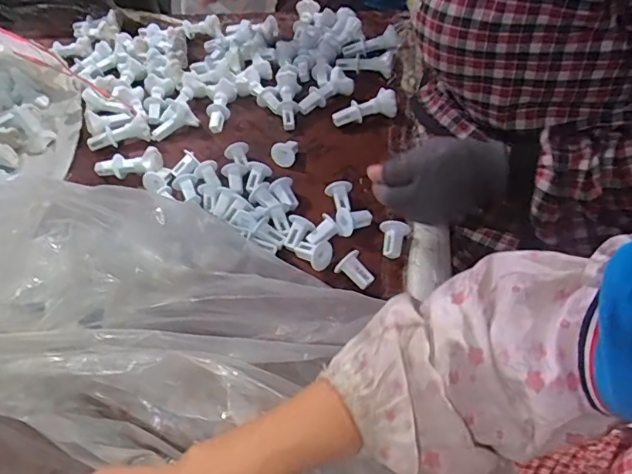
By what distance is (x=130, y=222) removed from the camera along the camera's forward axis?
498 millimetres

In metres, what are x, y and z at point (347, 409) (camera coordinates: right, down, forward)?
(0.021, 0.119, 0.348)

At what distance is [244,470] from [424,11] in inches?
17.08

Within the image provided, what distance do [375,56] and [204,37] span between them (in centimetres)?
30.8

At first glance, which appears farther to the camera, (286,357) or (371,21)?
(371,21)

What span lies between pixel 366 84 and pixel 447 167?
0.945ft

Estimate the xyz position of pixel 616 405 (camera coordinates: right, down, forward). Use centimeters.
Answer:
(17.2, 9.6, 29.7)

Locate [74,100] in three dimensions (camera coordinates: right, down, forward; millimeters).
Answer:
(-378, -213, 771)

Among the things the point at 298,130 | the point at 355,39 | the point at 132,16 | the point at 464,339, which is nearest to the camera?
the point at 464,339

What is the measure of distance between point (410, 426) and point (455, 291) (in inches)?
4.09

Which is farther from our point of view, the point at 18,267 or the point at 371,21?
the point at 371,21

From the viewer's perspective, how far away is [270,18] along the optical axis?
82.1 centimetres

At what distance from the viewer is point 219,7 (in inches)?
36.42

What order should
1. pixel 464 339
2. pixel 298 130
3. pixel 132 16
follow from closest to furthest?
pixel 464 339 → pixel 298 130 → pixel 132 16

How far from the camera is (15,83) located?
2.404 feet

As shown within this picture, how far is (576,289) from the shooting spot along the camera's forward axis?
317 mm

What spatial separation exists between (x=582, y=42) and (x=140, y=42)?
2.142ft

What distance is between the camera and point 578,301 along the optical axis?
309 mm

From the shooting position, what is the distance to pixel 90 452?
42.0cm

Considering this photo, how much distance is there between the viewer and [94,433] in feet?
1.400

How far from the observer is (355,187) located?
618 millimetres

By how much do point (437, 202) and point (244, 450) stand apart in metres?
0.301

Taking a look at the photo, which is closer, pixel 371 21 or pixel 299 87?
pixel 299 87
